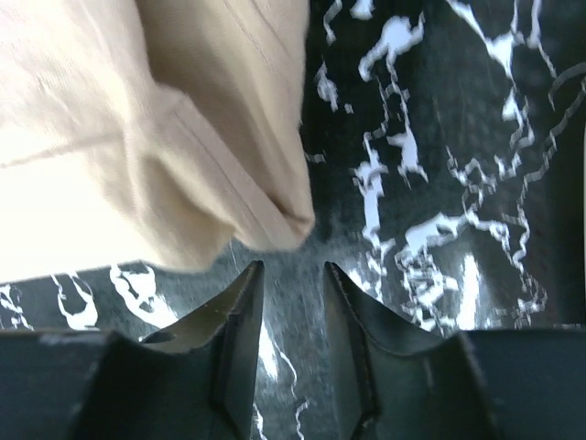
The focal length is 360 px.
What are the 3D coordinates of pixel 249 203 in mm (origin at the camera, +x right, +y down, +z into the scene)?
(-17, -7, 127)

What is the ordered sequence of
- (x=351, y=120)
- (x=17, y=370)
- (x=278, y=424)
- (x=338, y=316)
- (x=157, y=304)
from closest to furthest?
1. (x=17, y=370)
2. (x=338, y=316)
3. (x=351, y=120)
4. (x=157, y=304)
5. (x=278, y=424)

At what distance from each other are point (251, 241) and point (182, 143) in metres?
0.04

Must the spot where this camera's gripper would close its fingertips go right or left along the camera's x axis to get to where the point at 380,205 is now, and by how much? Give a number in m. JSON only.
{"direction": "right", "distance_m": 0.036}

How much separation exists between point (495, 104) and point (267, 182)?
8.4 cm

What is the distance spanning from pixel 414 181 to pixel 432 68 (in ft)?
0.14

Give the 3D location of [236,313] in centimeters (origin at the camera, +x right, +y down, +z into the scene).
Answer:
(-1.5, 2.3, 9.1)

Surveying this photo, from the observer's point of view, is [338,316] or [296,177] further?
[296,177]

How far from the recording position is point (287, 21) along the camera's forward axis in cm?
10.5

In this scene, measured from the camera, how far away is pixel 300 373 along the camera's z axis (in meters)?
0.21

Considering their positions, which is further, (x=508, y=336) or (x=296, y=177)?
(x=296, y=177)

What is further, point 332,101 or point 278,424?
point 278,424

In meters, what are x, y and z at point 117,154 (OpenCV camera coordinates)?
(-0.062, -0.024, 0.123)

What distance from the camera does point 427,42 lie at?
113mm

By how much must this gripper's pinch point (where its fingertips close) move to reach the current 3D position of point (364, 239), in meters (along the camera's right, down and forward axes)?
(0.031, -0.013, 0.006)

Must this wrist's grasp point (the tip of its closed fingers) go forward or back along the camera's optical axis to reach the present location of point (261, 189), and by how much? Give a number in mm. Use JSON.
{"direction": "back", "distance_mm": 19}

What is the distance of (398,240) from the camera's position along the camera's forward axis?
15.5 centimetres

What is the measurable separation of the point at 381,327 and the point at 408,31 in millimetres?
91

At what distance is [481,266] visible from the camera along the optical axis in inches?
6.35

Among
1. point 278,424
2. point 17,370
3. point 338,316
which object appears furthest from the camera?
point 278,424

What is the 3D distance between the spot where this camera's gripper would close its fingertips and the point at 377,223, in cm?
4.1

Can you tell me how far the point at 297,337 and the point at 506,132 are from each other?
137mm

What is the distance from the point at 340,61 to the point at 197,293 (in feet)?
0.41

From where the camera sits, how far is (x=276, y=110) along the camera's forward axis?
0.12 metres

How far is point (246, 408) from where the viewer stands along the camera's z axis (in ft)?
0.35

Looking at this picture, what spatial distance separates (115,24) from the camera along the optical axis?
0.335ft

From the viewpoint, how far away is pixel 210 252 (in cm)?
13.4
